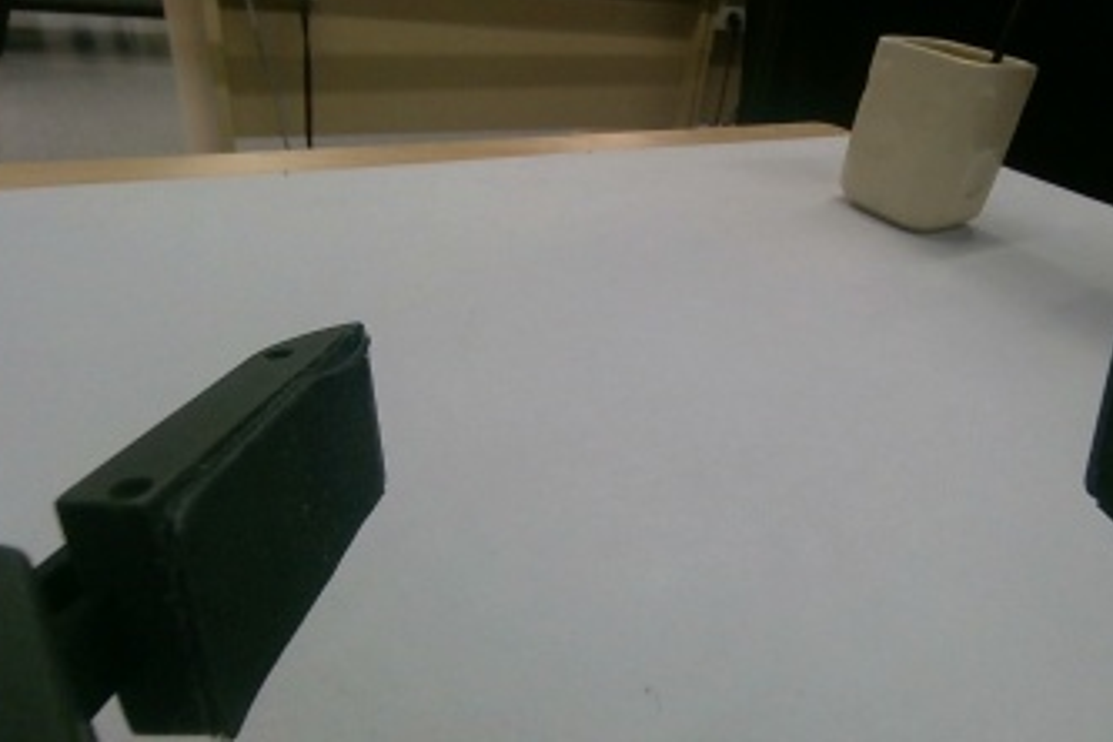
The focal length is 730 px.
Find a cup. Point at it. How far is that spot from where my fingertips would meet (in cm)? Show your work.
Where the fingertips would meet: at (720, 389), depth: about 11.4 cm
Cup: at (947, 98), depth: about 43.0 cm
Forward = object depth - fingertip depth = 43.0 - 11.4 = 31.6 cm
Right of the fingertips: about 16.2 cm
Down from the fingertips: about -15.2 cm
Distance = sqrt(forward^2 + right^2 + down^2) = sqrt(31.6^2 + 16.2^2 + (-15.2)^2) = 38.6 cm
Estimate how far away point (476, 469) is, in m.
0.221
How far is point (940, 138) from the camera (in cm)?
44.0
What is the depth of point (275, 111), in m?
1.436
